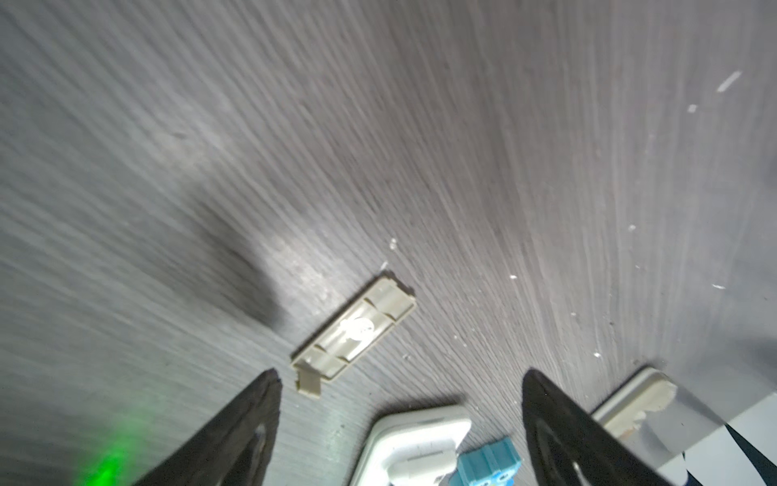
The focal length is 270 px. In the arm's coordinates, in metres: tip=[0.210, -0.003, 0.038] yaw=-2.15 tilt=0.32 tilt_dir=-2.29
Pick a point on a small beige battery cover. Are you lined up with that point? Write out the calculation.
Small beige battery cover: pixel (378, 309)
Where the gripper would land: (373, 322)
Error right in the picture ≈ 0.003 m
Error up in the picture ≈ 0.005 m
Picture right, in the arm's axes = (cos(yaw), sin(yaw)) = (cos(-2.15), sin(-2.15)) = (-0.547, -0.837)
Picture up, in the arm's axes = (-sin(yaw), cos(yaw)) = (0.837, -0.547)
Move = error right × picture right + error up × picture up = 0.003 × (-0.547, -0.837) + 0.005 × (0.837, -0.547) = (0.003, -0.005) m
Goal = tip + move = (0.210, -0.003) + (0.003, -0.005) = (0.213, -0.008) m
Distance to move = √(0.003² + (-0.005)²) = 0.006 m
Lined up (within 0.02 m)? 0.006 < 0.02, so yes
